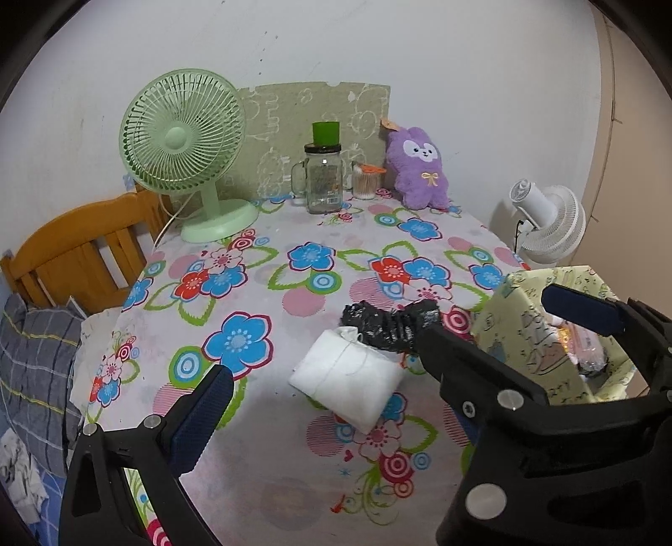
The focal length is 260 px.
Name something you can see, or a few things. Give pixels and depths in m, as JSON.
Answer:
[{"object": "yellow fabric basket", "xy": [517, 328], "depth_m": 0.187}, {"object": "green fan", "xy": [185, 143], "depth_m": 0.281}, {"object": "white soft packet", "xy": [349, 378], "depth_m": 0.215}, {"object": "green lid", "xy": [325, 134], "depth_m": 0.413}, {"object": "crumpled black plastic bag", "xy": [387, 328], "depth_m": 0.259}, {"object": "purple plush toy", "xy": [418, 172], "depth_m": 0.505}]

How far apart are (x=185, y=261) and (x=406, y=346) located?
0.38 meters

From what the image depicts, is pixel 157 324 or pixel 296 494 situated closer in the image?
pixel 296 494

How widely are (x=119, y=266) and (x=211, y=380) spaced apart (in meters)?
0.76

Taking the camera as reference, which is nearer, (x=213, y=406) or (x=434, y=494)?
(x=213, y=406)

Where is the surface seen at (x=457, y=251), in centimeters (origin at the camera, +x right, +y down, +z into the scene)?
(20.5, -7.3, 41.2)

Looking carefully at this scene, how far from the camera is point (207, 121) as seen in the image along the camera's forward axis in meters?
0.28

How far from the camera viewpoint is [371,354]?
23.2 centimetres

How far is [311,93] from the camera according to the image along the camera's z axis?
451 millimetres

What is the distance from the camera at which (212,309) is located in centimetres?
30.9

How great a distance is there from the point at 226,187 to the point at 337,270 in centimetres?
39.8

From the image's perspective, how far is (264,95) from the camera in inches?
16.93

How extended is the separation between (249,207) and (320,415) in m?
0.45

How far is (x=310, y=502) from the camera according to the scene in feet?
0.50

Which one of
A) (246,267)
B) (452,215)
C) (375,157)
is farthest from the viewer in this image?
(375,157)

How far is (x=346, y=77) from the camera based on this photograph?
435mm

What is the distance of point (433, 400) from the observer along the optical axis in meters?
0.22

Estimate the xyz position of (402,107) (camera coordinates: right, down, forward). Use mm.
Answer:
(157, -461, 506)
